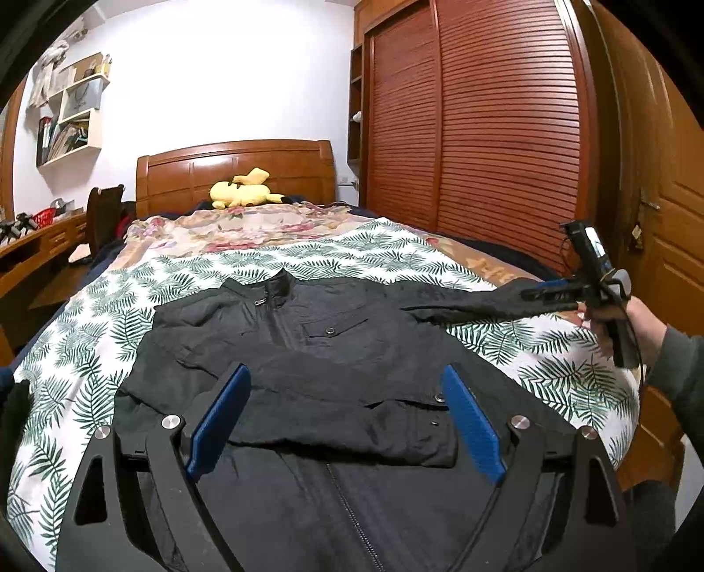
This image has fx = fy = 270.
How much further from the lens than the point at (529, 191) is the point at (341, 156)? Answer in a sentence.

From the camera, the point at (341, 156) is more distant than the point at (529, 191) by 1231 mm.

